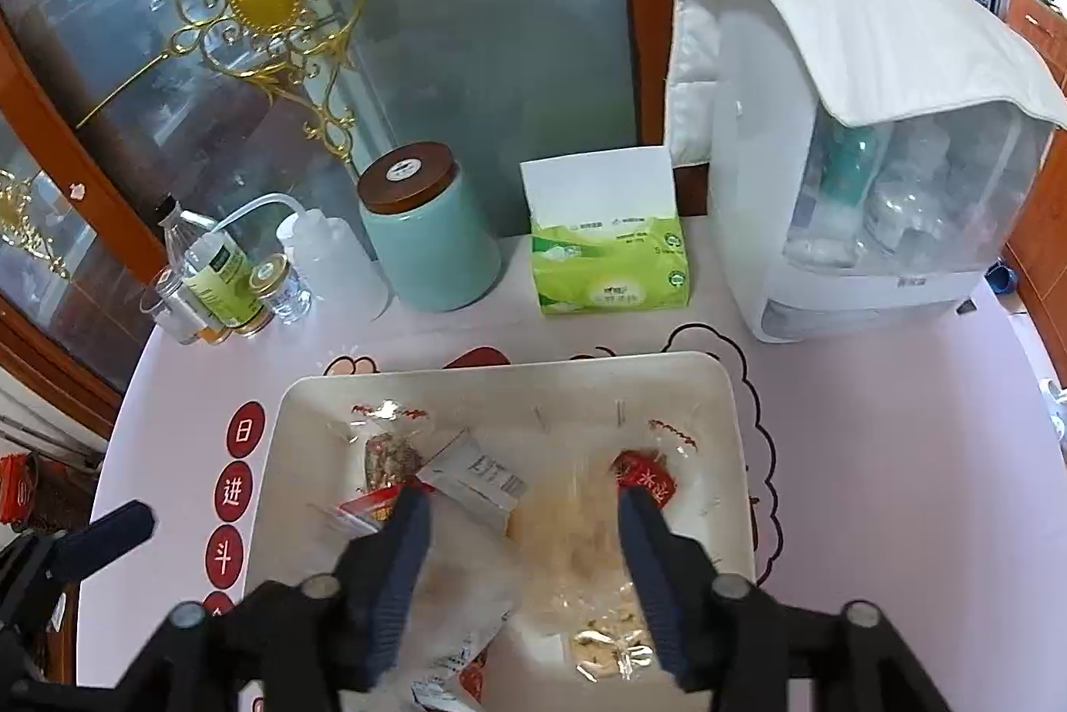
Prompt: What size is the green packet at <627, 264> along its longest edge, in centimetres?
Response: 12.6 centimetres

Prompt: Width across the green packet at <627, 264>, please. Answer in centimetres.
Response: 7.4 centimetres

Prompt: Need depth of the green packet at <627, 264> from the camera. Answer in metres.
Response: 0.363 metres

